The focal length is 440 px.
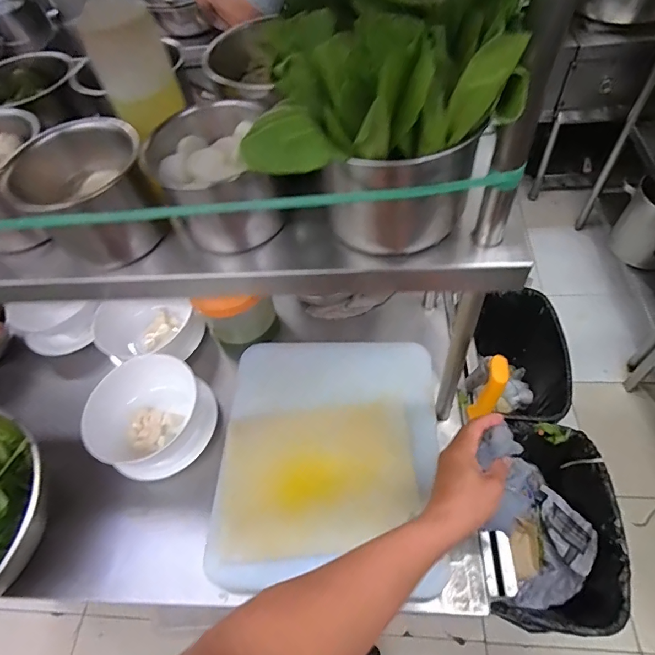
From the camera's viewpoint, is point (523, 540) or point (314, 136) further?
point (523, 540)

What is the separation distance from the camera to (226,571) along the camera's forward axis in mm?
620

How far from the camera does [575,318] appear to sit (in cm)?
202.2

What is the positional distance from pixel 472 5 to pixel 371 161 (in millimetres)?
108

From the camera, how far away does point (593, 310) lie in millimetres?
1951

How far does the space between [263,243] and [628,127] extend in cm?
186.7

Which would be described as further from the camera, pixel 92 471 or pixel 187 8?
pixel 187 8

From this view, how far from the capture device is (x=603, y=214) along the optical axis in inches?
76.49

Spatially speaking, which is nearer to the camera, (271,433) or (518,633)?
(271,433)

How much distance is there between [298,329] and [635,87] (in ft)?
5.826

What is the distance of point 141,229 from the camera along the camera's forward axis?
0.416 m

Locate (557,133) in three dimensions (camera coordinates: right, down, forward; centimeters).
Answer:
(103.2, -87.4, 195.9)

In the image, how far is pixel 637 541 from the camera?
138.3cm

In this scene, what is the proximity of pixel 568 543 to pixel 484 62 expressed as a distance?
113.7 cm

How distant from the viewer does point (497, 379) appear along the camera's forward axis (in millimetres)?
653

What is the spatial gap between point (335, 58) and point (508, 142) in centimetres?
14.0

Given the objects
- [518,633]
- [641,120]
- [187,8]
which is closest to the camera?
[518,633]

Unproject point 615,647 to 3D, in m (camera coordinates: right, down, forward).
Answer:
(0.814, 0.906, 1.253)

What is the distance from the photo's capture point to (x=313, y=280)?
426mm

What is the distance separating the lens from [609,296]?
6.218ft

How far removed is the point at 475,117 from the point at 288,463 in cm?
52.4

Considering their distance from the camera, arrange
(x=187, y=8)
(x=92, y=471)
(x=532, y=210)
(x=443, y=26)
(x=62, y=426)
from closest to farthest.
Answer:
(x=443, y=26) → (x=92, y=471) → (x=62, y=426) → (x=187, y=8) → (x=532, y=210)

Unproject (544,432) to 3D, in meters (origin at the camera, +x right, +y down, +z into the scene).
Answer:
(0.528, 0.254, 1.070)
